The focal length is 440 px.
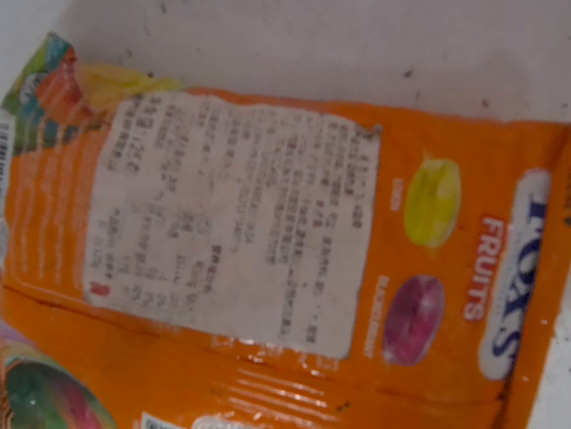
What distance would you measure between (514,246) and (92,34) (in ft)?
0.401

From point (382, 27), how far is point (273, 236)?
0.065 meters

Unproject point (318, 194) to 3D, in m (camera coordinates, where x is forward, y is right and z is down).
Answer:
(0.090, 0.006, -0.003)

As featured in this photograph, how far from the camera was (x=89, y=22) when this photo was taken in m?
0.132

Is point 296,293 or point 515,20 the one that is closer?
point 296,293

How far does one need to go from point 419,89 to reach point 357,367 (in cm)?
7.1

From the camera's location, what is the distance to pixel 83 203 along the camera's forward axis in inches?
3.68

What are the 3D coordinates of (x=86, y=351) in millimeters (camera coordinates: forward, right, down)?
(96, -45, 29)

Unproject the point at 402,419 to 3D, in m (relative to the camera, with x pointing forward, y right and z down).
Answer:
(0.090, 0.025, 0.041)

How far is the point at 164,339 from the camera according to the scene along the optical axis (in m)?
0.091

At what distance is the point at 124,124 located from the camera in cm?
9.8

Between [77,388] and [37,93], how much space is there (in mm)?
65

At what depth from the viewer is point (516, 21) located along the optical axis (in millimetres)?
116

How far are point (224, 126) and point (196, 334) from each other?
4.1 cm

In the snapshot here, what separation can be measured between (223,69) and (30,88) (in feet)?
0.158

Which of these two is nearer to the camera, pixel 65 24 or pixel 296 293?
pixel 296 293

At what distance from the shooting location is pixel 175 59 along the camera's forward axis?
0.129 m

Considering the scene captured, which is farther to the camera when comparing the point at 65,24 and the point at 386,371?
the point at 65,24

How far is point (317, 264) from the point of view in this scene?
8.8cm

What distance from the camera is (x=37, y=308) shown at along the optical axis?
0.098 meters

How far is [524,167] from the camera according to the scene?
93 mm
